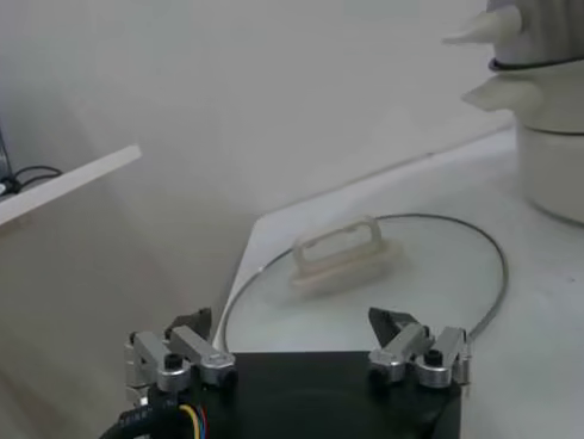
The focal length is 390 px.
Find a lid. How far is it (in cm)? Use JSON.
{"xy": [442, 279], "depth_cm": 35.9}
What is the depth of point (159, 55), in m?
0.66
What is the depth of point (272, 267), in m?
0.52
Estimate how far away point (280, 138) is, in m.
0.70
